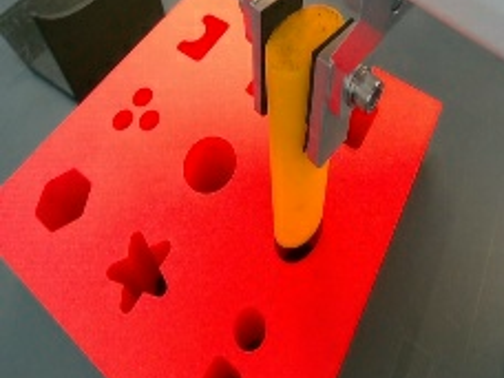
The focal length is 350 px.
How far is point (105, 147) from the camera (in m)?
0.24
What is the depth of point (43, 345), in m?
0.23
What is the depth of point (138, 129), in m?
0.24
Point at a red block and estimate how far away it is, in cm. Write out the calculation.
Location: (160, 261)
Opposite edges: (40, 148), (363, 307)
Size in pixels = √((363 − 40)² + (307 − 148)²) = 360 px
Actual size ≈ 22.8 cm
Depth = focal length × actual size ÷ size in pixels = 350 × 22.8 ÷ 360 = 22.2 cm
